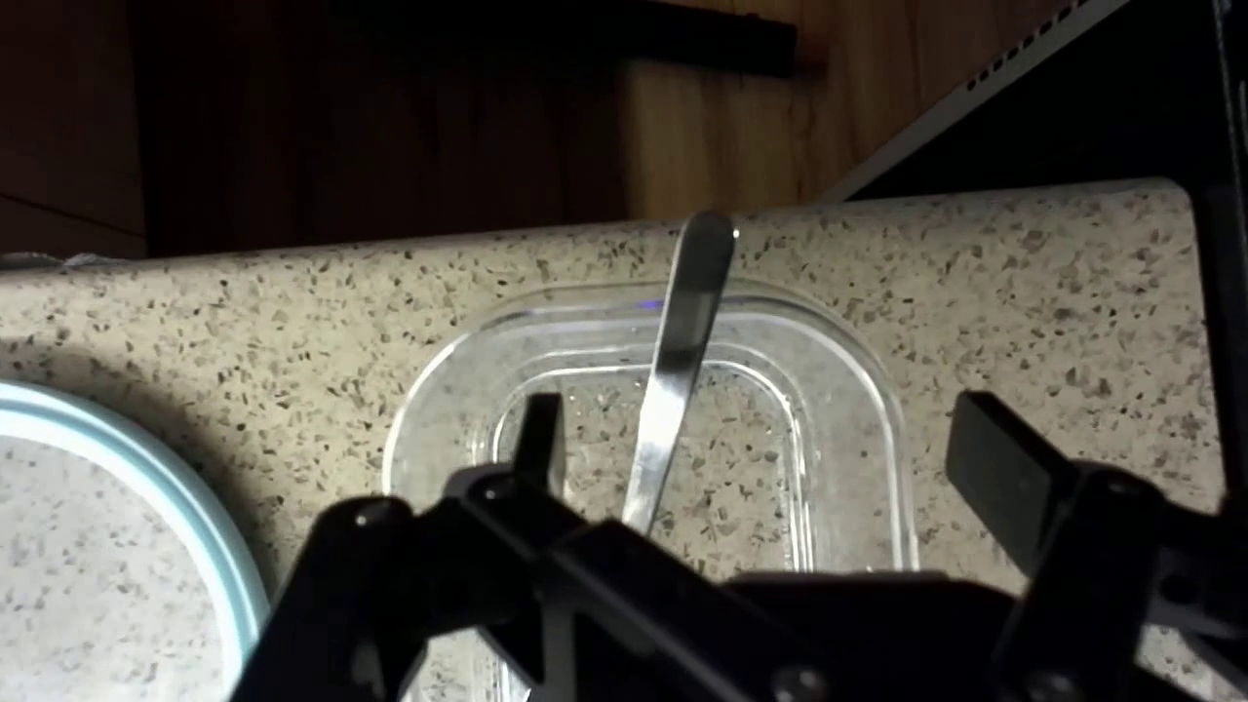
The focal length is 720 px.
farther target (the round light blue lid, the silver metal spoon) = round light blue lid
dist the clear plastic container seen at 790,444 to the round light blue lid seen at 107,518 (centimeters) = 21.9
